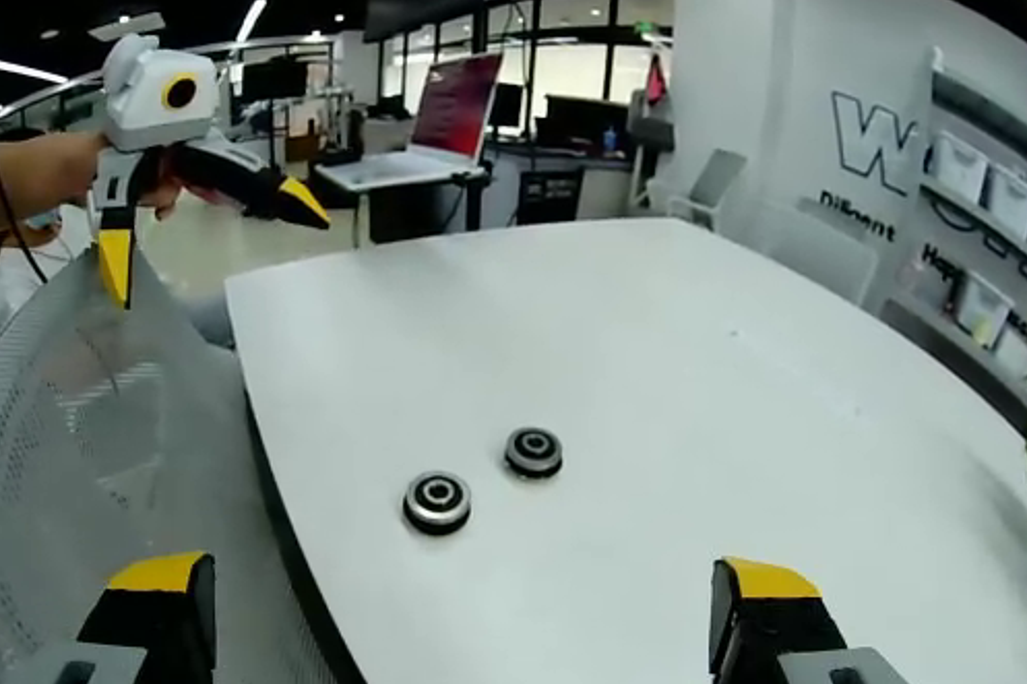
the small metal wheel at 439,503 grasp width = 4.2 cm
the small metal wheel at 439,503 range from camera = 26.1 cm
